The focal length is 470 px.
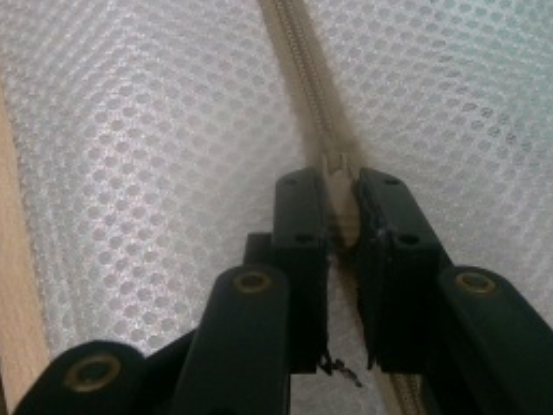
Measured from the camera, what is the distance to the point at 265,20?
0.425 ft

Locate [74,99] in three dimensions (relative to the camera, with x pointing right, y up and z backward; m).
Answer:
(-0.053, 0.028, -0.123)

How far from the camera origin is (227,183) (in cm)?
12.2

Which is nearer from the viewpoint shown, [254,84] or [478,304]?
[478,304]

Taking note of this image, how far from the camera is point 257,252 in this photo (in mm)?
82

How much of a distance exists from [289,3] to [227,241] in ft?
0.227

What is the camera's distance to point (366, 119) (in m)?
0.120

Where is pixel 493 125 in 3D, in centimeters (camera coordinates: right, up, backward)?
(5.8, 2.2, -12.3)

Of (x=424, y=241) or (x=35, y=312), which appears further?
(x=35, y=312)

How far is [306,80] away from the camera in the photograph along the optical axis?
0.415ft

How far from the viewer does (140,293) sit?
4.49 inches

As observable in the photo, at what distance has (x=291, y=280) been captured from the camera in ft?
0.253

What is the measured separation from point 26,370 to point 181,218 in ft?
0.210

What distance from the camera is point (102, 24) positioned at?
126 mm

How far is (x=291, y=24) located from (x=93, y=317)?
9.3cm

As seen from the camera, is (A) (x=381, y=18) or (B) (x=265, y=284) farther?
(A) (x=381, y=18)

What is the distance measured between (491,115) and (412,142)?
0.074 ft

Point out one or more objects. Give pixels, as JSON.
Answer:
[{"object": "zipper band", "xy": [291, 29]}]
